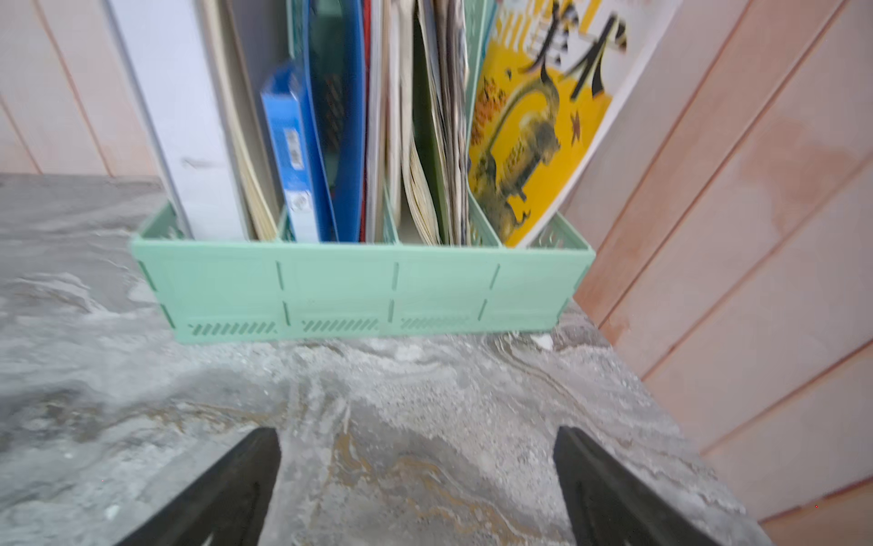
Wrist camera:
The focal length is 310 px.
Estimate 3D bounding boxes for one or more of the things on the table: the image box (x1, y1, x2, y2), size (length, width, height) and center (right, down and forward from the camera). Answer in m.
- mint green plastic organizer: [132, 198, 595, 343]; [0.323, 0.059, 0.089]; [-0.039, 0.003, 0.258] m

